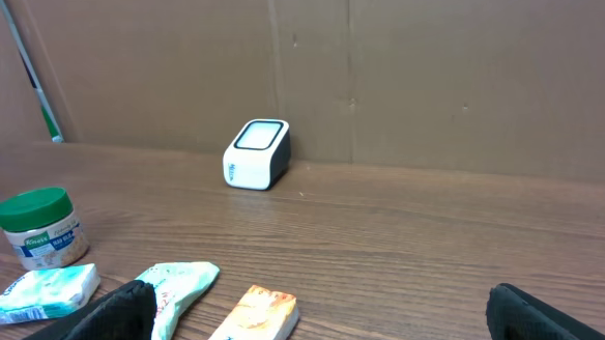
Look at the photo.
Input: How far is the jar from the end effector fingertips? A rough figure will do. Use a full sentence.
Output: Distance from the claw tips to the jar is estimated at 0.43 meters.
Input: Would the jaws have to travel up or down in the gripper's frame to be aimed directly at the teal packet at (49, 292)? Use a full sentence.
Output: In the gripper frame, pointing straight at the teal packet at (49, 292) requires the gripper to move down.
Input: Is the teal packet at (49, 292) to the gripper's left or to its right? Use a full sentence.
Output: Horizontally, the teal packet at (49, 292) is offset from the gripper to the left.
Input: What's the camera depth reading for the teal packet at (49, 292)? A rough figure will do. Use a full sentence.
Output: The z-distance from the camera to the teal packet at (49, 292) is 0.33 meters.
